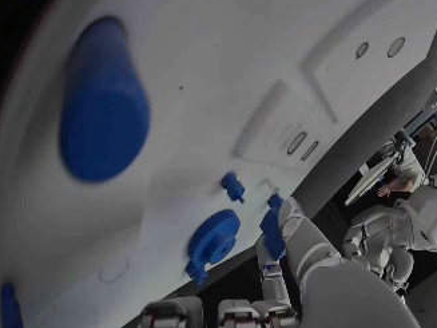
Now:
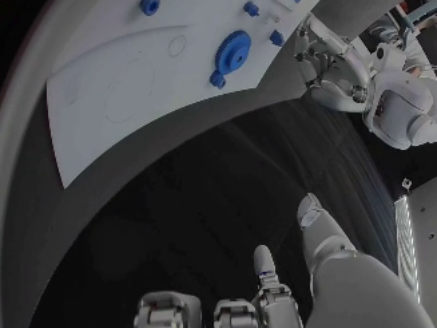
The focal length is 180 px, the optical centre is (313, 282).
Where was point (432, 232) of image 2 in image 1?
out of view
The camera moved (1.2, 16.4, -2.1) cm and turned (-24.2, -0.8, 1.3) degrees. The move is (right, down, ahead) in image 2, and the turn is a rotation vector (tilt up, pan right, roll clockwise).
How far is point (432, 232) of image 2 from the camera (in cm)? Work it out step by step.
Match in image 1: out of view, so can't triangulate
Estimated depth ≈ 198.0 cm
